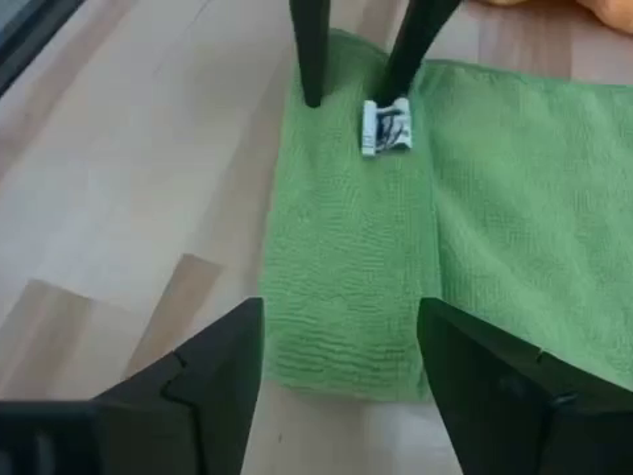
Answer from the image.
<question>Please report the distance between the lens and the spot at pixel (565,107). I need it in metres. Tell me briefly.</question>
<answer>0.202 metres from the camera.</answer>
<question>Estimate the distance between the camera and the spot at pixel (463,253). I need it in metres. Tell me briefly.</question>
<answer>Its depth is about 0.162 metres.</answer>
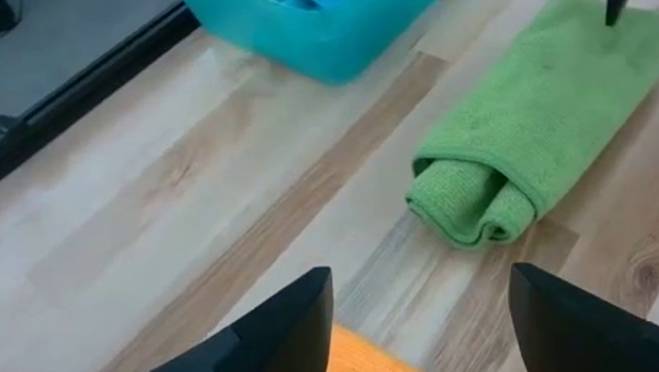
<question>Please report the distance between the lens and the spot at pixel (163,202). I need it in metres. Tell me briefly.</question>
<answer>0.317 metres from the camera.</answer>
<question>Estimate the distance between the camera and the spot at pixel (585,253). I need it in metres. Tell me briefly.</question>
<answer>Its depth is about 0.227 metres.</answer>
